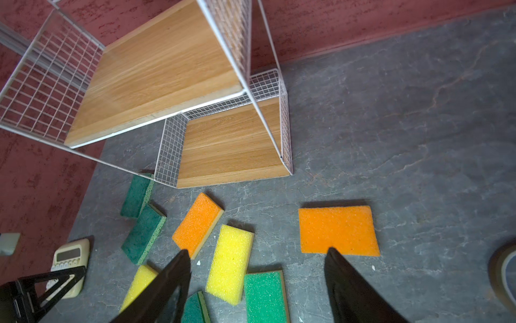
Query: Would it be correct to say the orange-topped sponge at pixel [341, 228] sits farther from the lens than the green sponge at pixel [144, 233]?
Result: No.
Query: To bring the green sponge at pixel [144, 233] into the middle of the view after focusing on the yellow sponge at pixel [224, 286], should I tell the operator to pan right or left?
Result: Left.
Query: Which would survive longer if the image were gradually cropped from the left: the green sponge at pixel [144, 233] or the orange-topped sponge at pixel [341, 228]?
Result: The orange-topped sponge.
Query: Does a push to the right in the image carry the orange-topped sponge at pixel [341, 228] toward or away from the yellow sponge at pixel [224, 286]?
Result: Away from.
